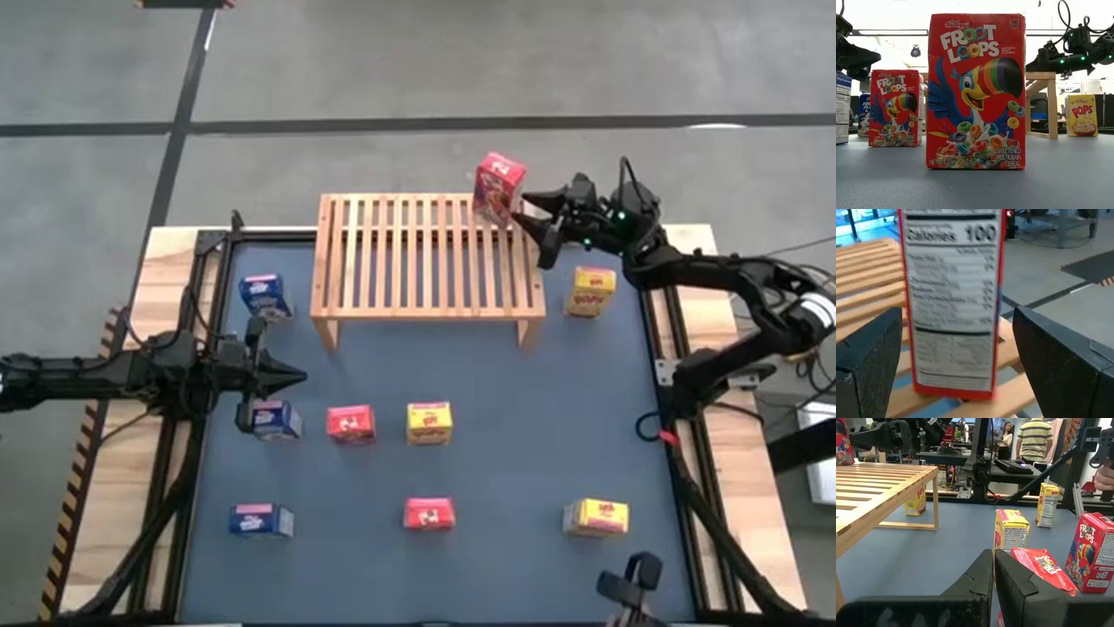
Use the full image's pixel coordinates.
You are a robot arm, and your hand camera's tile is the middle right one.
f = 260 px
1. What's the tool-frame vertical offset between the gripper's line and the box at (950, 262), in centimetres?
Up 2.5 cm
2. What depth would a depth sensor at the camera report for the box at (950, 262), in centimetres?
Around 10.1 cm
